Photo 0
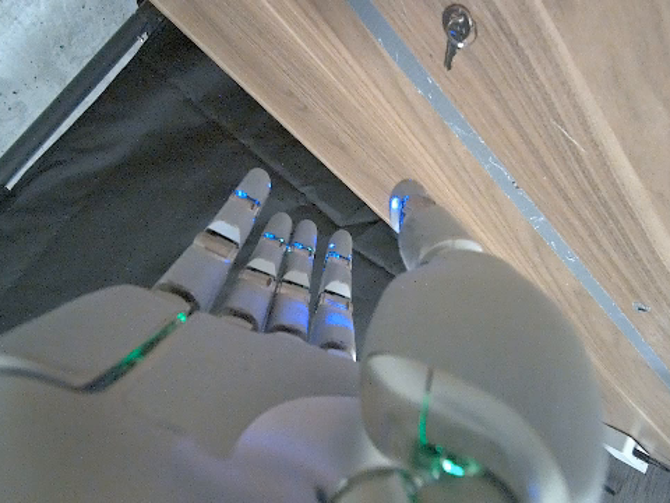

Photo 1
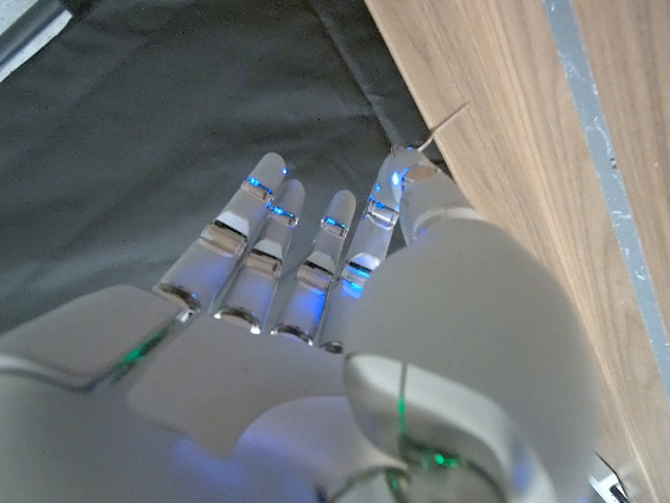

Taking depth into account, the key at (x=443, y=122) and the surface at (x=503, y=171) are 98 millimeters apart.
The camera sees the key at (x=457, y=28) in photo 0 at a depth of 191 millimeters.
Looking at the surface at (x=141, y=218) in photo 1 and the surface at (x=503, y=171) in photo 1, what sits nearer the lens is the surface at (x=503, y=171) in photo 1.
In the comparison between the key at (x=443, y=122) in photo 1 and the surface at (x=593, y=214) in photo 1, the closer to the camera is the surface at (x=593, y=214) in photo 1.
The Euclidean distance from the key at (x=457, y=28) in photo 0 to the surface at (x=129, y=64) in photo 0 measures 404 millimeters.
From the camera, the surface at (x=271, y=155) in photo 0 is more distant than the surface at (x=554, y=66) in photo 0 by 291 millimeters.
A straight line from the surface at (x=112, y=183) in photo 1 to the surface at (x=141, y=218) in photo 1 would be 51 millimeters long.
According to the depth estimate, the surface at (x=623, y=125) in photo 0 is 180 millimeters from the camera.
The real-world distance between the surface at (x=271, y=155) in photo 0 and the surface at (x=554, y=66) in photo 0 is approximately 367 millimeters.
